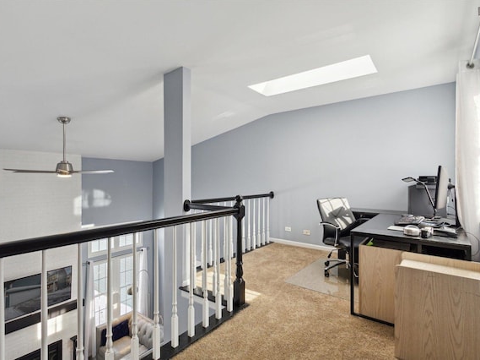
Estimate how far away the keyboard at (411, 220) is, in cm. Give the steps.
Edges: (396, 220), (423, 220)
Physical span ≈ 27.2 cm
Span in pixels = 423 - 396 = 27 px
Focal length ≈ 270 px
Distance from the camera = focal length × physical span / span in pixels = 270 × 27.2 / 27 = 272.0 cm
